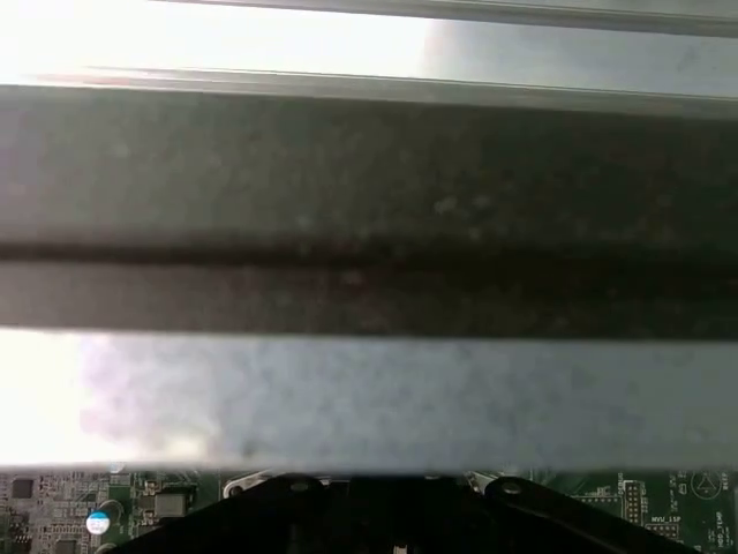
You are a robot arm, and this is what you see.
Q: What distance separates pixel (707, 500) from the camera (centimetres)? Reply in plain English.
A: In camera coordinates, pixel (707, 500) has a depth of 17.7 centimetres.
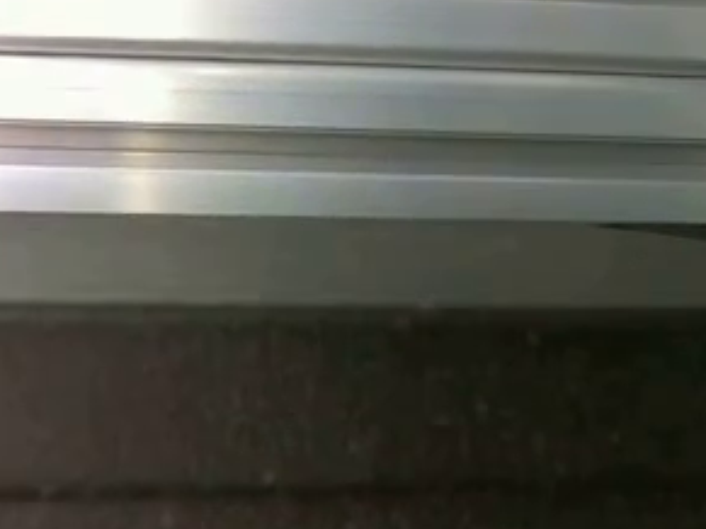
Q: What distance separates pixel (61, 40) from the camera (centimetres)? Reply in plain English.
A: In camera coordinates, pixel (61, 40) has a depth of 23.0 centimetres.
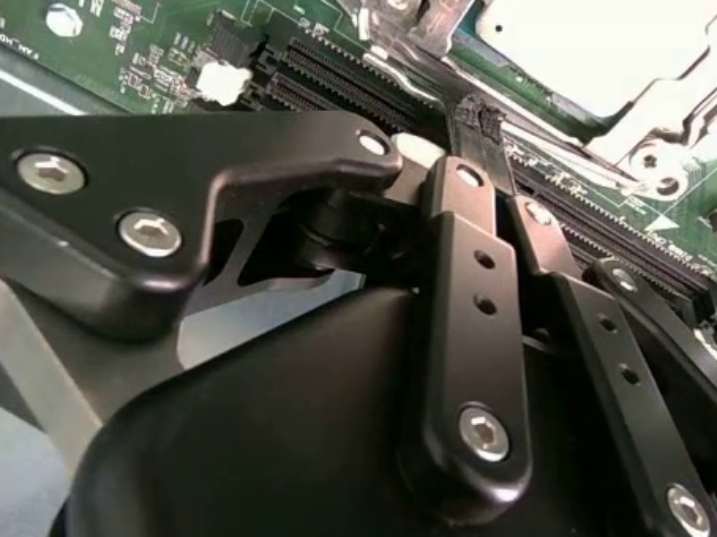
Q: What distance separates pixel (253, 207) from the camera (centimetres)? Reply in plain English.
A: In camera coordinates, pixel (253, 207) has a depth of 10.0 centimetres.
